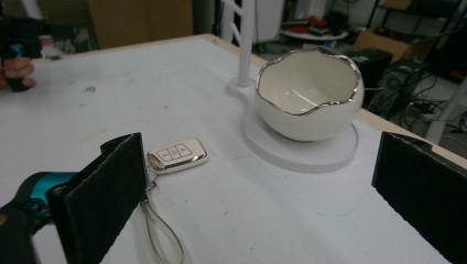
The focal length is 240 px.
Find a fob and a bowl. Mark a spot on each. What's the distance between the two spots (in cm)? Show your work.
Fob: pixel (177, 154), depth ~ 28.8 cm
Bowl: pixel (308, 92), depth ~ 35.6 cm
Gap across the image ~ 19.8 cm
Depth gap = 35.6 - 28.8 = 6.8 cm
Straight-line distance = sqrt(gap across the image**2 + depth gap**2) = sqrt(19.8**2 + 6.8**2) = 20.9 cm
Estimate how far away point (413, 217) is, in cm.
7.2
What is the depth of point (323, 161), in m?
0.293
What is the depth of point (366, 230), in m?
0.235
